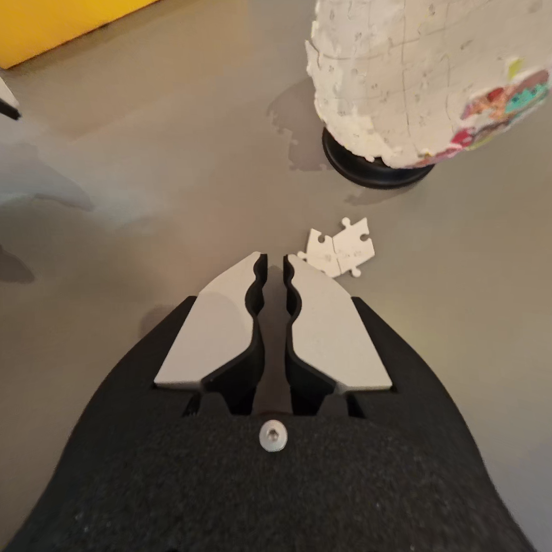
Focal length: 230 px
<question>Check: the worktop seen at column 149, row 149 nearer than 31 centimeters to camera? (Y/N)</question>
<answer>Y.</answer>
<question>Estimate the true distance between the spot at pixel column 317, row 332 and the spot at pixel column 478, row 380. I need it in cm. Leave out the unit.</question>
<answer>13.4</answer>
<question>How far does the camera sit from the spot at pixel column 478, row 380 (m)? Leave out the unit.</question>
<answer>0.141</answer>
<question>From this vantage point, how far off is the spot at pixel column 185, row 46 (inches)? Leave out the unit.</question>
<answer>8.7</answer>
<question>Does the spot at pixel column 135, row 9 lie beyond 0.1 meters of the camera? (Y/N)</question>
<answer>Y.</answer>
